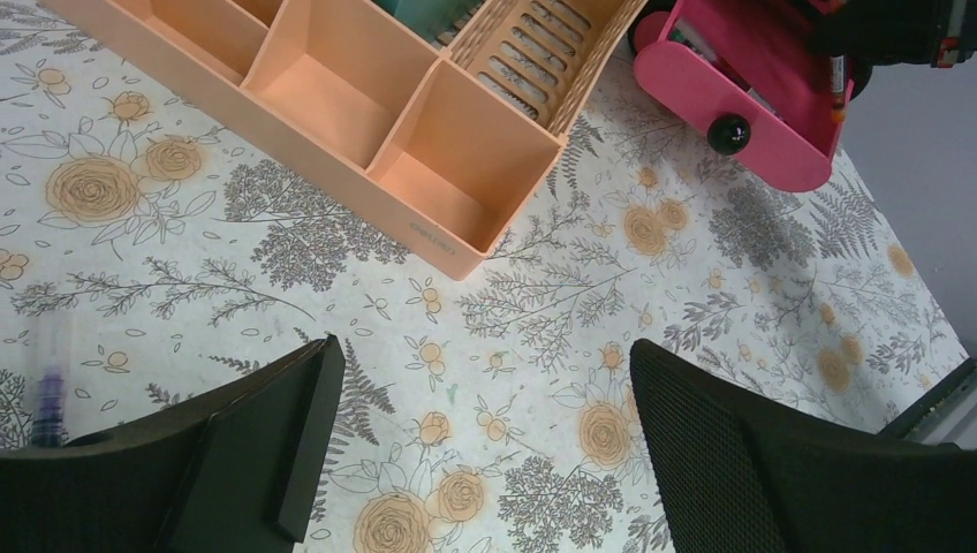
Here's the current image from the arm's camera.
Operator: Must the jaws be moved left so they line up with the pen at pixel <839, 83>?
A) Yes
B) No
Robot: B)
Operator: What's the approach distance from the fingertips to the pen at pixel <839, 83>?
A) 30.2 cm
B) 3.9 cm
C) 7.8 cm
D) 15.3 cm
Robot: A)
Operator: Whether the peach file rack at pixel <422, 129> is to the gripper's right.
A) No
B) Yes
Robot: A)
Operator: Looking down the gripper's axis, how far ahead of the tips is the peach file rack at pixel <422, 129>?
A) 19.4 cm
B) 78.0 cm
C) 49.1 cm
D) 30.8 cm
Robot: A)
